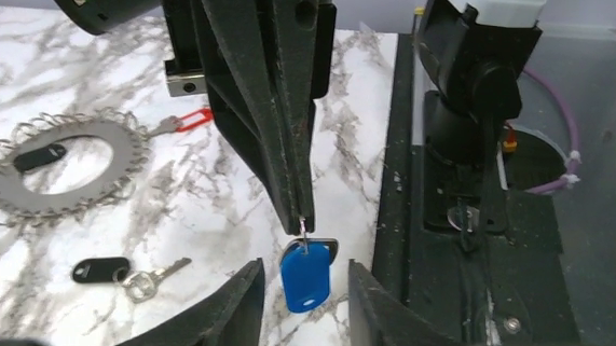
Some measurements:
Does the black-capped key near (x=41, y=156) miss out on being the less distant of it and the blue key near (x=304, y=268) from the lens? Yes
If you listed the objects in the order a Hebrew reader scans a line, which comes last, the black tag near (x=106, y=270) or the blue key near (x=304, y=268)? The black tag
If you numbered the black-capped key near (x=41, y=156) and the blue key near (x=304, y=268) from left to right, which would get number 1: the blue key near (x=304, y=268) or the black-capped key near (x=41, y=156)? The black-capped key
When a scanner sweeps this picture from top to bottom, does it reach the blue key near (x=304, y=268) later than the black-capped key near (x=41, y=156)? Yes
Sorting by position in the frame with the highest in the image listed first, which of the black tag near (x=106, y=270) or the black-capped key near (x=41, y=156) comes first? The black-capped key
